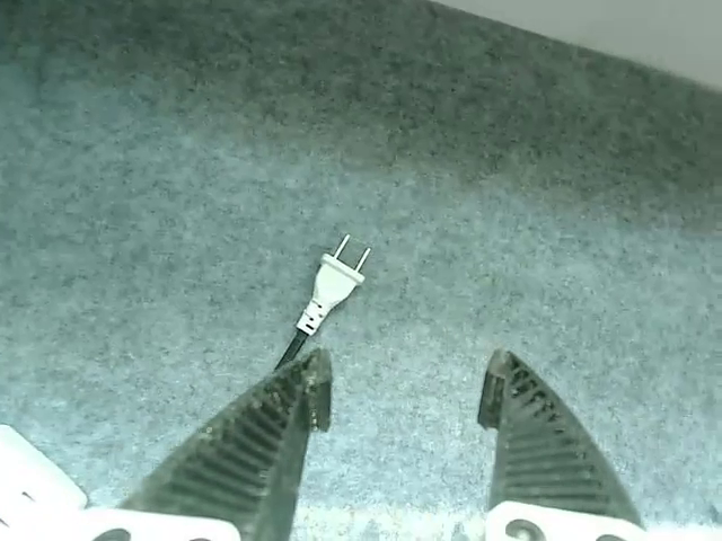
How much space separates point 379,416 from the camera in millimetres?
254

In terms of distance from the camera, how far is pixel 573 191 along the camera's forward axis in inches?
12.24

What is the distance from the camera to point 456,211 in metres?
0.287

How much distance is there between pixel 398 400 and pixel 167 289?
125 mm

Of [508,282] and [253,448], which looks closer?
[253,448]

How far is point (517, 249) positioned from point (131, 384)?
0.693ft

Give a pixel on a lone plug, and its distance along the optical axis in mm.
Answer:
(335, 281), 250 mm

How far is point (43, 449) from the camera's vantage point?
0.705 feet

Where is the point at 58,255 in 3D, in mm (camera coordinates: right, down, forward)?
(-143, -7, 231)

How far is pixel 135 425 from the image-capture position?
0.226 meters

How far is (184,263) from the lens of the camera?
0.244 meters

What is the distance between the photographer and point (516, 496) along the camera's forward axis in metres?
0.083

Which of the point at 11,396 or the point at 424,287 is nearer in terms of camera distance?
the point at 11,396

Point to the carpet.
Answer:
(564, 225)

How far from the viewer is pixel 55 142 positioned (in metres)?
0.240

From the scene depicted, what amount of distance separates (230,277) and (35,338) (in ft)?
0.282

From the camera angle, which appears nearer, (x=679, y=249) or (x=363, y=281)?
(x=363, y=281)

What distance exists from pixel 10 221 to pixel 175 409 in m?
0.112

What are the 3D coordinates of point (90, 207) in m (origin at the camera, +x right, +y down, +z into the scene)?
(-0.132, -0.029, 0.238)
